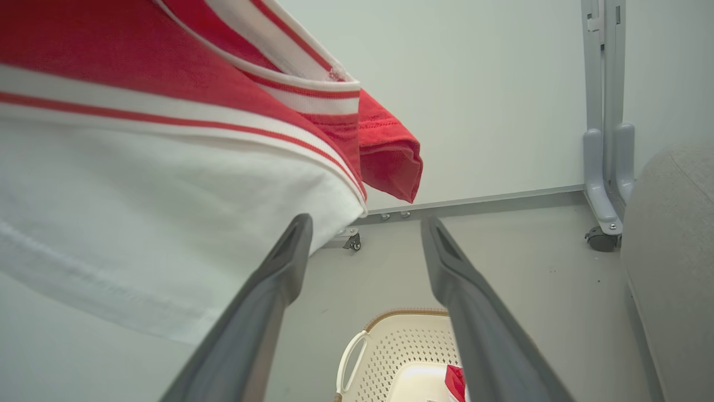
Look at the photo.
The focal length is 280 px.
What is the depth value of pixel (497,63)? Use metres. 0.678 m
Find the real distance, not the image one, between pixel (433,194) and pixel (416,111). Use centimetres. 29.0 cm
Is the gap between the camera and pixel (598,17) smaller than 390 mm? no
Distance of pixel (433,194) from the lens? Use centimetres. 94.2 cm
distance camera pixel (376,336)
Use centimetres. 53.6 cm
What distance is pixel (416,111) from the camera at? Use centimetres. 81.4 cm
